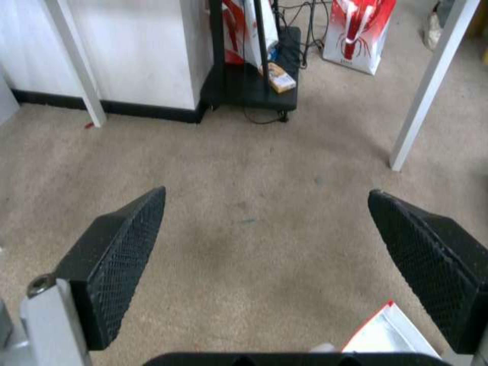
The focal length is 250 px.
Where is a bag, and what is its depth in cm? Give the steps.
Position in the image: (360, 22)
Endpoints: (329, 23), (385, 37)
Apparent size = √((385 - 329)² + (37 - 23)²) = 58 px
True size ≈ 27.5 cm
Distance from the camera = focal length × true size / apparent size = 250 × 27.5 / 58 = 118.5 cm
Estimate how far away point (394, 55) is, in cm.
141.2
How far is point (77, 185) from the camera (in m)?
0.865
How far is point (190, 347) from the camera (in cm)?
55.3
